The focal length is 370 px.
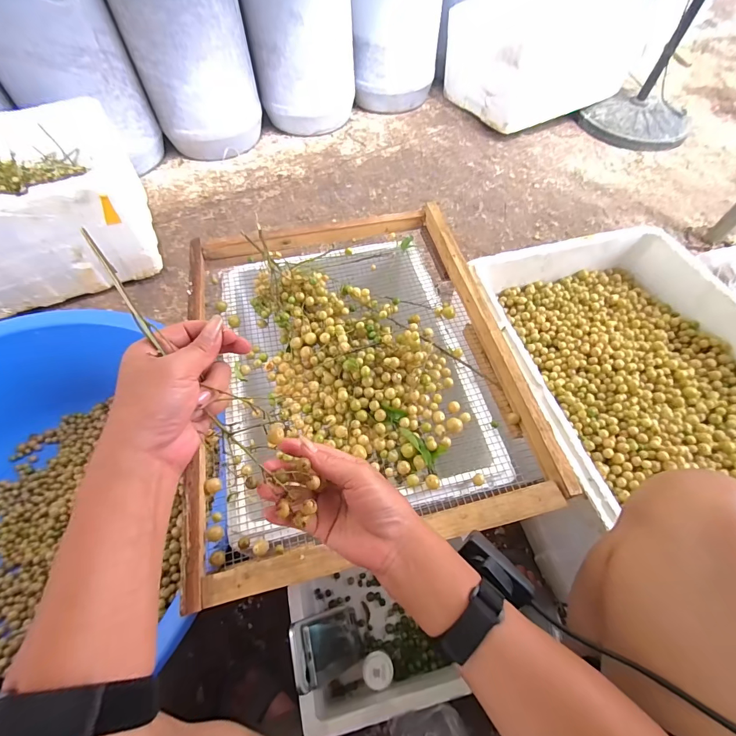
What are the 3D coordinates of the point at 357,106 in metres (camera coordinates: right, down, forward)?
(-0.046, -1.112, 1.593)

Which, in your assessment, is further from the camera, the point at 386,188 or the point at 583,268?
the point at 386,188

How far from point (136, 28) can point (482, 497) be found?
4.808 ft

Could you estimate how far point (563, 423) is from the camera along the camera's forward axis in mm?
548

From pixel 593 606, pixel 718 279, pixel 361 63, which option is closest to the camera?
pixel 593 606

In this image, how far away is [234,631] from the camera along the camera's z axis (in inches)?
25.59

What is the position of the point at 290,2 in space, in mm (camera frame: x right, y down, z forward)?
(-232, -1093, 1120)

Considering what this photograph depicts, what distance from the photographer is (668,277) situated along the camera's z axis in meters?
0.780

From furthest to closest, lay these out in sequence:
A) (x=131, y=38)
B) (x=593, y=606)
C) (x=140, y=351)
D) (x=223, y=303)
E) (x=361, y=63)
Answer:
(x=361, y=63) > (x=131, y=38) > (x=223, y=303) > (x=593, y=606) > (x=140, y=351)

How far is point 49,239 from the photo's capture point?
86.5 cm

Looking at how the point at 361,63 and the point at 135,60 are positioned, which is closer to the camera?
the point at 135,60

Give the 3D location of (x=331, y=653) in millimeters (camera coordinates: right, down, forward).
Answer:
(-60, 468, 613)

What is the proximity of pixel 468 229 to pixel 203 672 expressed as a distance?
132.9 centimetres

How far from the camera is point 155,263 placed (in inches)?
40.87

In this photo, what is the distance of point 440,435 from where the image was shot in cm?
51.2

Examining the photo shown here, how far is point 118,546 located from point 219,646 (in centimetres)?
61.0

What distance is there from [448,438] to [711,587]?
278 mm

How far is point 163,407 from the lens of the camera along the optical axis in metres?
0.260

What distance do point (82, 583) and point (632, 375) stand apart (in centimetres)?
78.9

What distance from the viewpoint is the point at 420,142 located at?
1.498 meters

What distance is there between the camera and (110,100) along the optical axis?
1.102 m

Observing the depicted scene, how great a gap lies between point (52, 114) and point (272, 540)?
50.21 inches

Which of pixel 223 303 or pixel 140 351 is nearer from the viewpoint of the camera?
pixel 140 351
